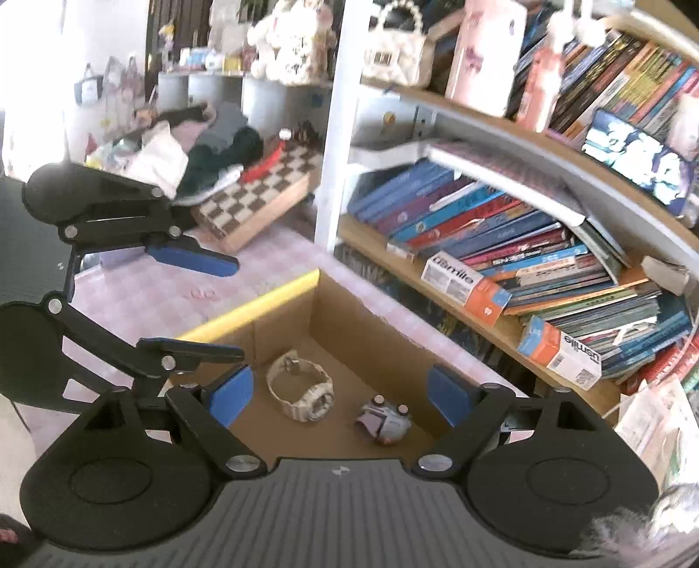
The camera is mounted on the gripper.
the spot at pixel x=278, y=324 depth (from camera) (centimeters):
37.8
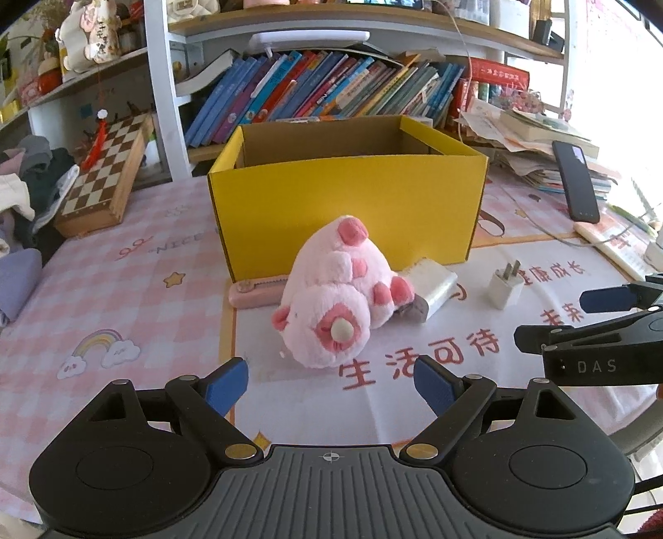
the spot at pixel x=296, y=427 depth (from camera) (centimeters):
18.1
